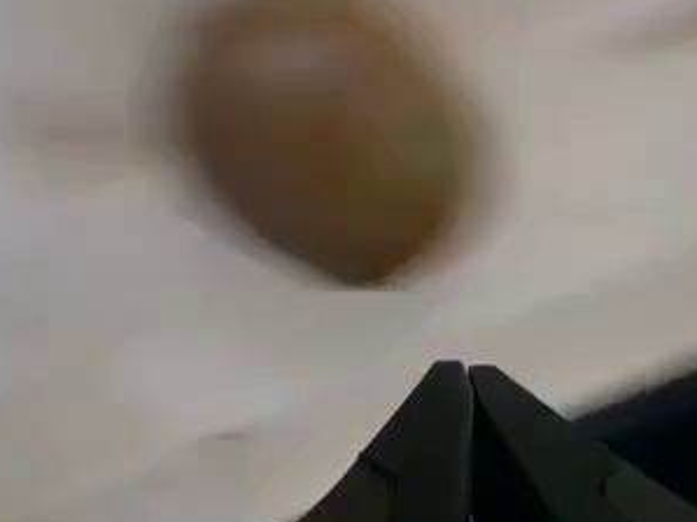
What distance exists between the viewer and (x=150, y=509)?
0.816ft

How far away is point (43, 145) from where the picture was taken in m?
0.167

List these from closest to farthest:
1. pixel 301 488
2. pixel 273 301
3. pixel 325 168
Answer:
pixel 325 168 < pixel 273 301 < pixel 301 488

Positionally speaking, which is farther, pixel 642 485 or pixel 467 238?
pixel 467 238

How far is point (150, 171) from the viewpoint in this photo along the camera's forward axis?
17.7 cm

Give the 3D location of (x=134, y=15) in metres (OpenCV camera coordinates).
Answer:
(-0.043, -0.050, 0.155)

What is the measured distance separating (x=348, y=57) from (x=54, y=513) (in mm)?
168

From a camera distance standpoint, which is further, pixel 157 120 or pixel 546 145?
pixel 546 145

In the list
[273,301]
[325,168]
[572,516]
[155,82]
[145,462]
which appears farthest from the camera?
[145,462]

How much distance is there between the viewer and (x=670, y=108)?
204 mm

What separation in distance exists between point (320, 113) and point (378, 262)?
5.0cm

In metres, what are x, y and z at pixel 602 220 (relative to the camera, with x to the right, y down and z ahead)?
(0.076, -0.012, 0.222)

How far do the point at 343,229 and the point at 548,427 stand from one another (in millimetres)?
125

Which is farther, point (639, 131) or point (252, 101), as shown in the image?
point (639, 131)

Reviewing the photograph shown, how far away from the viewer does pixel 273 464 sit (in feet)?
0.823

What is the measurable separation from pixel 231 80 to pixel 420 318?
95 mm

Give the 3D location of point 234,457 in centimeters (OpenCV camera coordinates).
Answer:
(-3.6, 6.3, 24.4)

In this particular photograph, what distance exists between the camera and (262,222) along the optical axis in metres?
0.193

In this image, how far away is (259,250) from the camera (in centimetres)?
19.8

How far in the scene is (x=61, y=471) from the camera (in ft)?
0.748

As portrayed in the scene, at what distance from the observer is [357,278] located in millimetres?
212

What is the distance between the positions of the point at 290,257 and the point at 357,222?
0.066 feet

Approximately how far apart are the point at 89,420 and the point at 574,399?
165 millimetres
